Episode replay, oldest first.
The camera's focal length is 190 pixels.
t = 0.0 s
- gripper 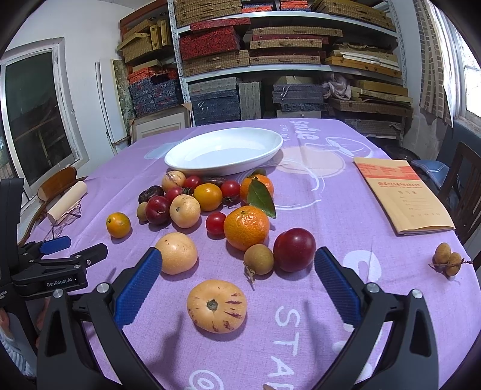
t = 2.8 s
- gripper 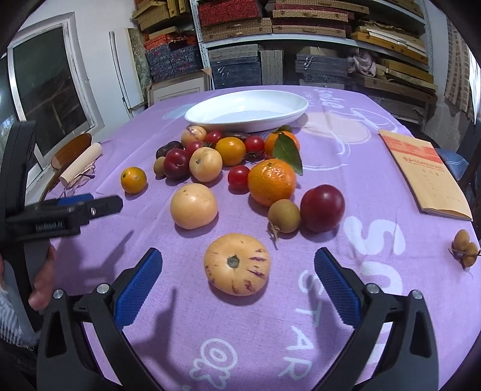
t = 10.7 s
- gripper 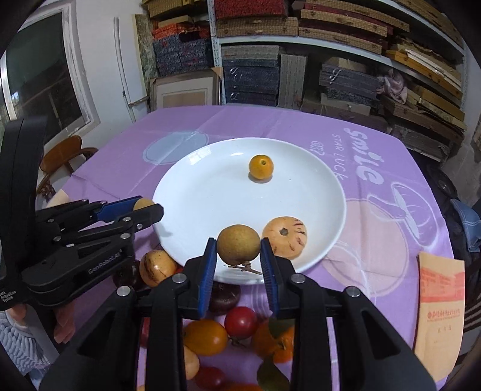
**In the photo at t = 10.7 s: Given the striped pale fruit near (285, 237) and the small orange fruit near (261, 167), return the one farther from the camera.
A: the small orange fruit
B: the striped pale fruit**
A

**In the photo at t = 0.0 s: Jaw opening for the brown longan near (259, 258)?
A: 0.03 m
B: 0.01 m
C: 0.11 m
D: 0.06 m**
A

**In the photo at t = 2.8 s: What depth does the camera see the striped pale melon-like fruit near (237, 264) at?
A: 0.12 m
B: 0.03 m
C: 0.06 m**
A

